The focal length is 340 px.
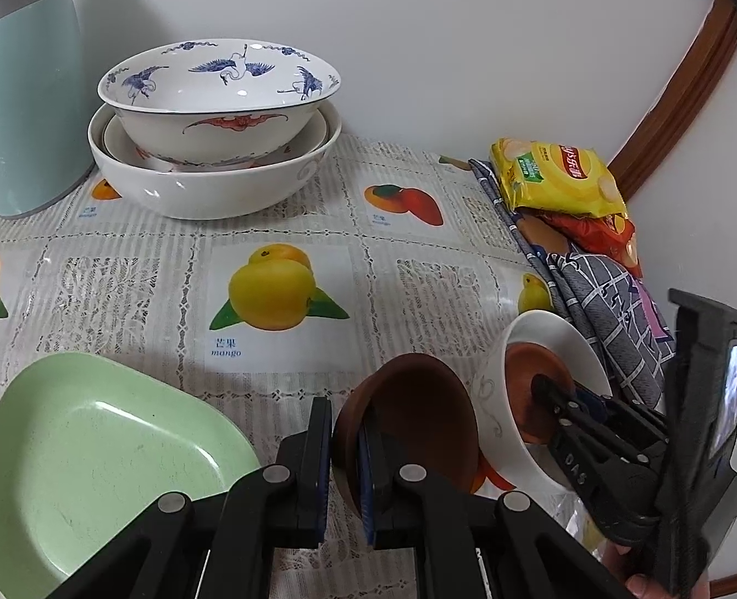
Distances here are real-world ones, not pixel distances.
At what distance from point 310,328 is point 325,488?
136 millimetres

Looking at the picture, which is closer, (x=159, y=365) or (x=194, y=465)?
(x=194, y=465)

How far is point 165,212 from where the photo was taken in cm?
18.2

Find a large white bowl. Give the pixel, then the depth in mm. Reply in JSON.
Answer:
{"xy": [215, 188], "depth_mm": 169}

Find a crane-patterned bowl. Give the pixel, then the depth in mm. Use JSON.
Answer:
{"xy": [215, 89], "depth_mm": 243}

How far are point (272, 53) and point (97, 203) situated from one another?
199 mm

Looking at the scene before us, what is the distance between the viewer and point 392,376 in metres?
0.12

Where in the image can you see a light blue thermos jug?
(17, 105)

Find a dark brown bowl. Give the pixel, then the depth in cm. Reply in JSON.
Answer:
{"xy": [413, 408], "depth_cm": 13.1}

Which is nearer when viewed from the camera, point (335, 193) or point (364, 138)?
point (335, 193)

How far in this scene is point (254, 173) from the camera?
171 mm

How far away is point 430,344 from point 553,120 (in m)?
0.43

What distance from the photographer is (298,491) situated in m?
0.07

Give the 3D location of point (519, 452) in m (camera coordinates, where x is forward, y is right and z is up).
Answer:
(0.145, 0.077, -0.075)

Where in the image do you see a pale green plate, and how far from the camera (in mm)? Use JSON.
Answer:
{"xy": [99, 451], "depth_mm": 111}

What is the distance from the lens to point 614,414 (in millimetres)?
168

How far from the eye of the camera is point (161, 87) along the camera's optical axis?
207 millimetres

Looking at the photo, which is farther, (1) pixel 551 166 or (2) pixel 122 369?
(1) pixel 551 166

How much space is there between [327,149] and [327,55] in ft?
0.57

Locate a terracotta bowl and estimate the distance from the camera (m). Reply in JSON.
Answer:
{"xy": [522, 364], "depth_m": 0.201}

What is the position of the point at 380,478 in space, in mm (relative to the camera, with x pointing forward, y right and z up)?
(73, 4, -43)

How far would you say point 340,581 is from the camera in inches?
5.08

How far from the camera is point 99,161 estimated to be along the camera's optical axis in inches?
5.73
